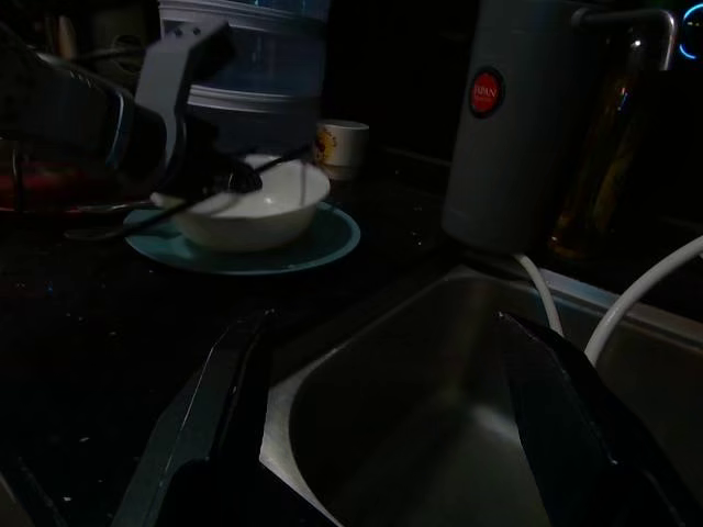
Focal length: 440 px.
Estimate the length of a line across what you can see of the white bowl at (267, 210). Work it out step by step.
Actual size ≈ 13.7 cm
Opposite edges: (197, 244), (329, 182)
Size in pixels = sqrt((329 - 197)^2 + (244 - 182)^2) = 146 px
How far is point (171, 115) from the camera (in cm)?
29.3
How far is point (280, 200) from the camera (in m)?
0.443
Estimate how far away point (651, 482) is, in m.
0.062
